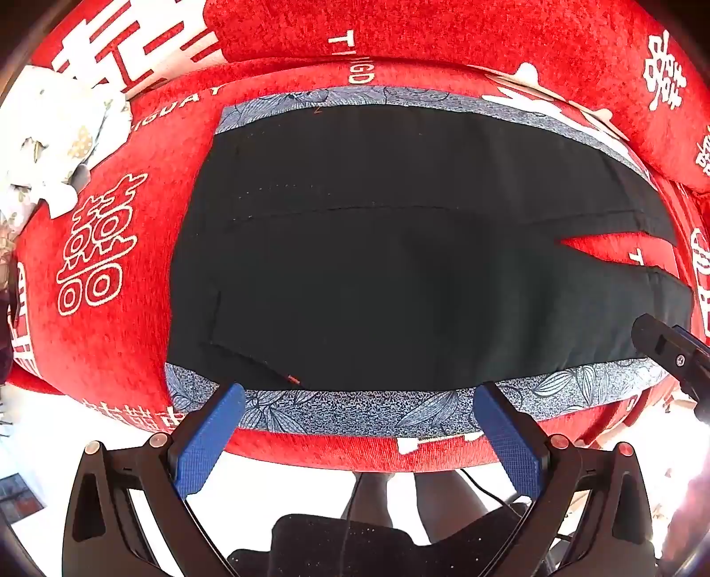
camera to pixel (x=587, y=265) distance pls 19.0 cm
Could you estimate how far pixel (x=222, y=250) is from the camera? 22.5 cm
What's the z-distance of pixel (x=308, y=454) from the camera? 24.4 cm
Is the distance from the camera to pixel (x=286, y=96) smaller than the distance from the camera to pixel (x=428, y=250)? nope
